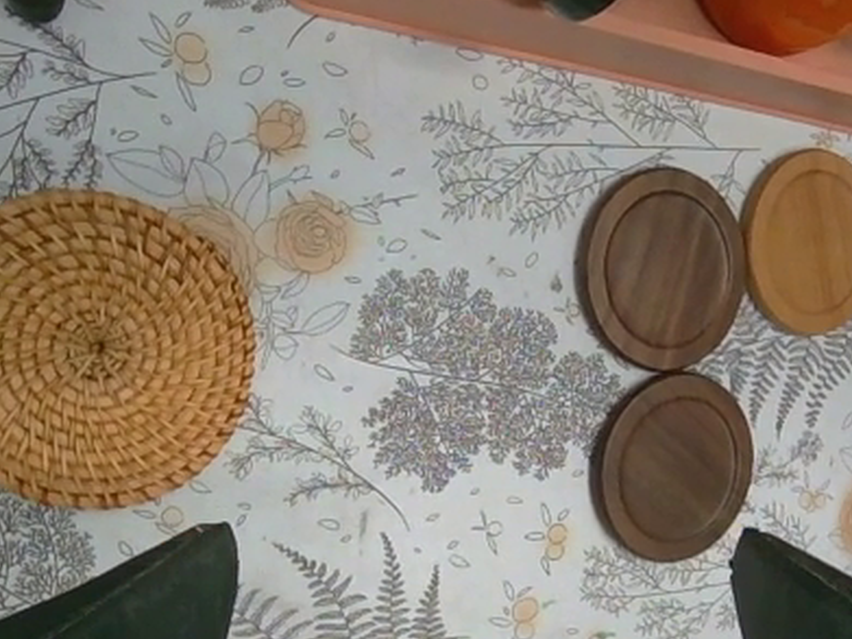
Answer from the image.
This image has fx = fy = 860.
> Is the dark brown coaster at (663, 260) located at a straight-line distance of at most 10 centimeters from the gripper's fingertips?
no
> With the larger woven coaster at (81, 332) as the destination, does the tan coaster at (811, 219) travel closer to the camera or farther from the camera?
closer
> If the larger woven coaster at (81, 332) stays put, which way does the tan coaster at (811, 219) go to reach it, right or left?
left
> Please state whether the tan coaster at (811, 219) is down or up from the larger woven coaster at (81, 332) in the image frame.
up
